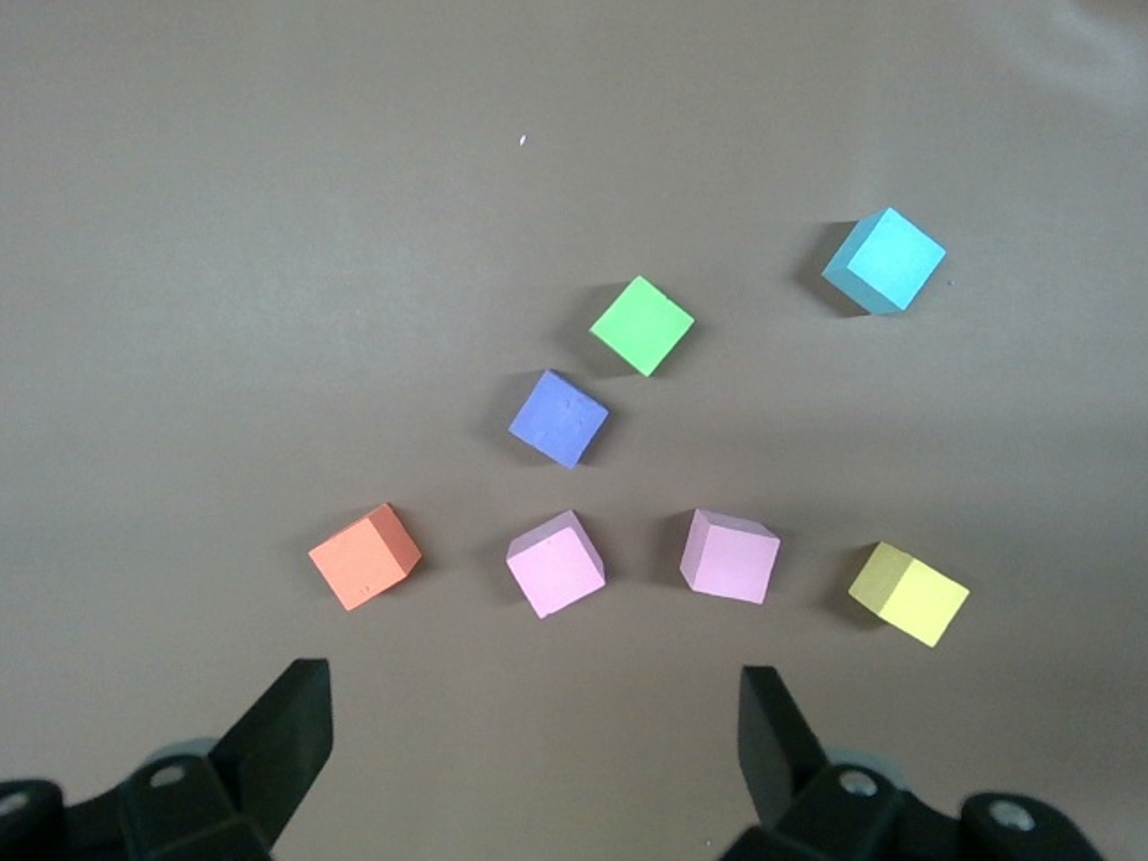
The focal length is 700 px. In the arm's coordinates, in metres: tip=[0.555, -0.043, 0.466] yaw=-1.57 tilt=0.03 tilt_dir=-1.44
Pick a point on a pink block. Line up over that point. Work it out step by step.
Pink block: at (556, 564)
Spot straight below the gripper: (555, 462)
Gap right in the picture ≈ 0.000 m
Gap up in the picture ≈ -0.078 m
Picture right, in the arm's axes = (cos(yaw), sin(yaw)) = (cos(-1.57), sin(-1.57)) = (0.001, -1.000)
Picture up, in the arm's axes = (-sin(yaw), cos(yaw)) = (1.000, 0.001)
Move = gap right · picture right + gap up · picture up = 0.000 · (0.001, -1.000) + (-0.078) · (1.000, 0.001) = (-0.078, 0.000) m
Goal = tip + move = (0.555, -0.043) + (-0.078, 0.000) = (0.477, -0.043) m
Length of the move = √((-0.078)² + 0.000²) = 0.078 m
Lined up before moving (within 0.02 m)? 0.078 ≥ 0.02, so no
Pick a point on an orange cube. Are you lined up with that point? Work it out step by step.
Orange cube: at (368, 556)
Spot straight below the gripper: (555, 462)
Gap right in the picture ≈ -0.157 m
Gap up in the picture ≈ -0.068 m
Picture right, in the arm's axes = (cos(yaw), sin(yaw)) = (cos(-1.57), sin(-1.57)) = (0.001, -1.000)
Picture up, in the arm's axes = (-sin(yaw), cos(yaw)) = (1.000, 0.001)
Move = gap right · picture right + gap up · picture up = -0.157 · (0.001, -1.000) + (-0.068) · (1.000, 0.001) = (-0.068, 0.157) m
Goal = tip + move = (0.555, -0.043) + (-0.068, 0.157) = (0.487, 0.114) m
Length of the move = √((-0.068)² + 0.157²) = 0.171 m
Lined up (within 0.02 m)? 0.171 ≥ 0.02, so no
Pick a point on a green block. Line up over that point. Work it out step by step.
Green block: at (643, 323)
Spot straight below the gripper: (555, 462)
Gap right in the picture ≈ 0.074 m
Gap up in the picture ≈ 0.120 m
Picture right, in the arm's axes = (cos(yaw), sin(yaw)) = (cos(-1.57), sin(-1.57)) = (0.001, -1.000)
Picture up, in the arm's axes = (-sin(yaw), cos(yaw)) = (1.000, 0.001)
Move = gap right · picture right + gap up · picture up = 0.074 · (0.001, -1.000) + 0.120 · (1.000, 0.001) = (0.120, -0.074) m
Goal = tip + move = (0.555, -0.043) + (0.120, -0.074) = (0.675, -0.117) m
Length of the move = √(0.120² + (-0.074)²) = 0.141 m
Lined up before moving (within 0.02 m)? 0.141 ≥ 0.02, so no
